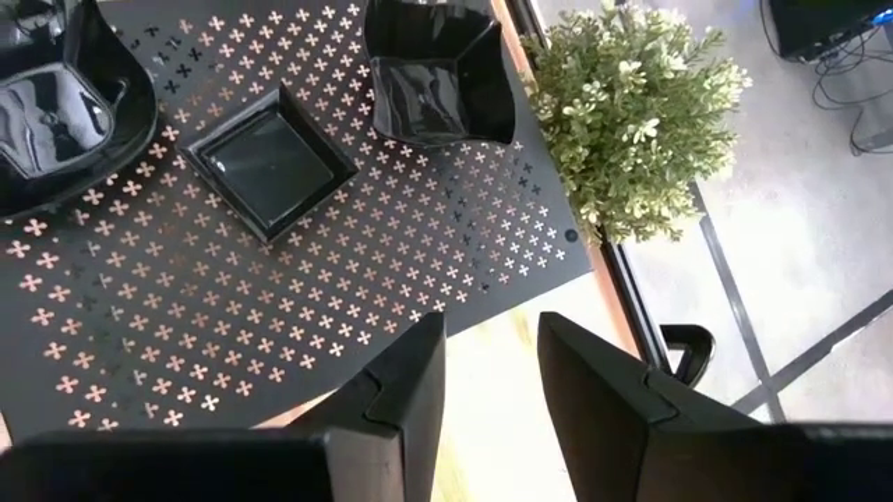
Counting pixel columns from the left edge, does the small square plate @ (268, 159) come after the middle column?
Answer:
No
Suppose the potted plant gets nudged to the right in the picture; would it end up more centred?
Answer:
No
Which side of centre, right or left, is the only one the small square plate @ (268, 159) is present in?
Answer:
Left
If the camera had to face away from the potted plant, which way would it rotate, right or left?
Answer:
Left
